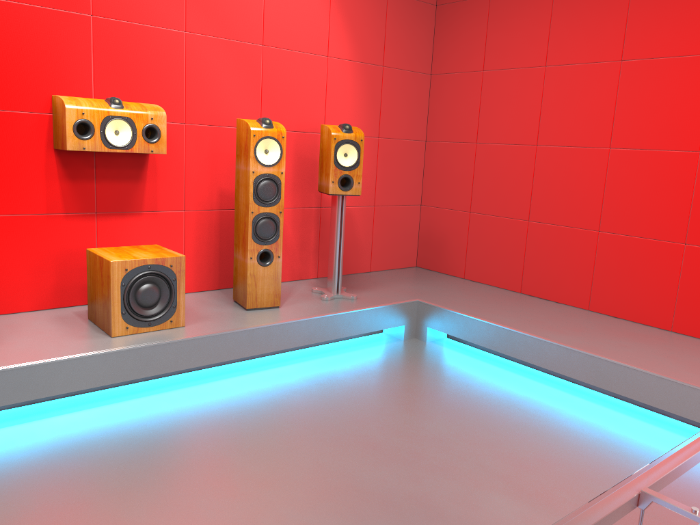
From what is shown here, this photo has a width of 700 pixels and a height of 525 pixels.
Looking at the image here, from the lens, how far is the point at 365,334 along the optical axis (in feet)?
12.7

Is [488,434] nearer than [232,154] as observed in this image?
Yes

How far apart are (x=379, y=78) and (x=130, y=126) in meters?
1.93

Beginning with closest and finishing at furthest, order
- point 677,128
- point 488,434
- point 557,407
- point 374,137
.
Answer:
point 488,434
point 557,407
point 677,128
point 374,137

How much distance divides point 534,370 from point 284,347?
1402 millimetres

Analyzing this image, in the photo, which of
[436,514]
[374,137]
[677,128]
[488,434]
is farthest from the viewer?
[374,137]

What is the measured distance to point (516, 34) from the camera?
159 inches

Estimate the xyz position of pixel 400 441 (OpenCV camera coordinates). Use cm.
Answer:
(21, 73, 248)

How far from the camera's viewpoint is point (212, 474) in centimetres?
216

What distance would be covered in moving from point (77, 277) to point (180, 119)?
104cm

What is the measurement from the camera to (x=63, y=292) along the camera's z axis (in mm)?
3205

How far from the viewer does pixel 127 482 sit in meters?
2.08

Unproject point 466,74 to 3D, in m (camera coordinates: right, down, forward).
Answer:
(0.84, -1.36, 4.38)

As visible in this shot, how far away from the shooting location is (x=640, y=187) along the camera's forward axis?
3488 mm

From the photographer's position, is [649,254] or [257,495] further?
[649,254]

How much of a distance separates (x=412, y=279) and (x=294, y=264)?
2.95ft

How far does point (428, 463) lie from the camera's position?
232cm

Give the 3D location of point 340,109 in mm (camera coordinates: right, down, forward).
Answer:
(-63, -1050, 4150)

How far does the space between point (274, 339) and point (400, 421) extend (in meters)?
0.84

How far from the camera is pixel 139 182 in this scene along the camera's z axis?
11.0 ft

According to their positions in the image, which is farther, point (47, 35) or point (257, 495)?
point (47, 35)

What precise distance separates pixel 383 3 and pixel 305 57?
0.79 metres

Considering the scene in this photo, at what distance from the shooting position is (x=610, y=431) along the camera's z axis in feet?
8.82
